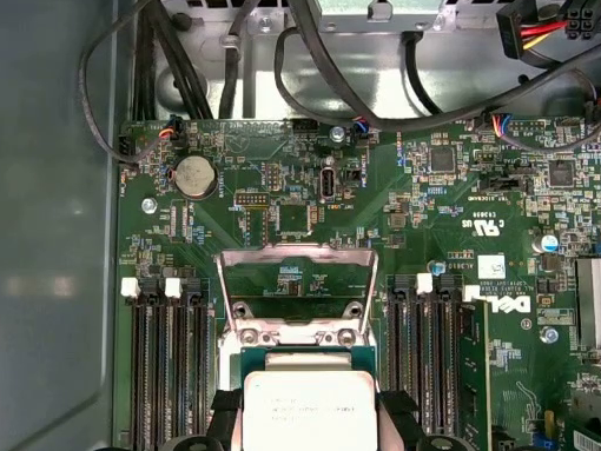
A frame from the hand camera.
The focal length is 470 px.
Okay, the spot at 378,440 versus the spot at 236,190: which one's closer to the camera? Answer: the spot at 378,440
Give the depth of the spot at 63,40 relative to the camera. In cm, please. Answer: 18.3 centimetres
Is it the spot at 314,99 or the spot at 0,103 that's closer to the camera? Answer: the spot at 0,103
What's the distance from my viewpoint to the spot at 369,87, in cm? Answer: 25.0 centimetres
